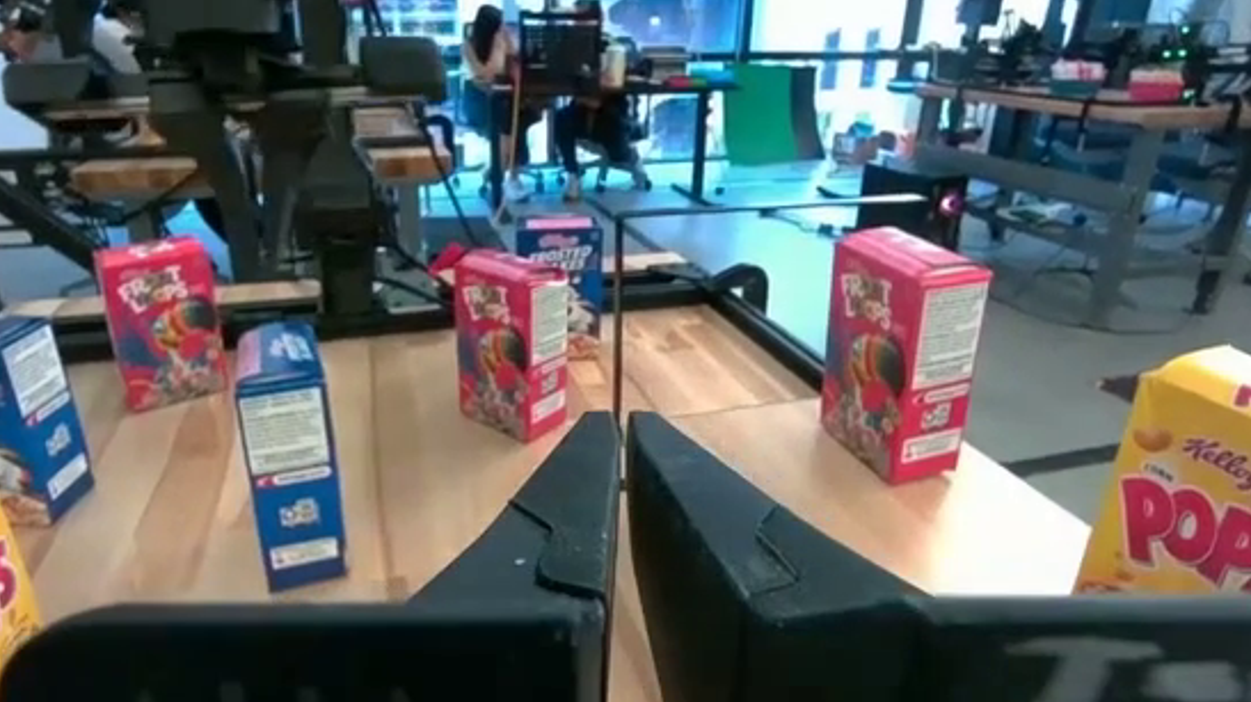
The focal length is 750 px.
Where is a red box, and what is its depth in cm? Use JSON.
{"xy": [906, 302], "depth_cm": 36.8}
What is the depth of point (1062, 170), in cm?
322.6
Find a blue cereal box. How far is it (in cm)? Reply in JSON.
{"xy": [282, 399], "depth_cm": 35.1}
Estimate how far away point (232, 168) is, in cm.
33.5
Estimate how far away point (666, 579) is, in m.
0.081
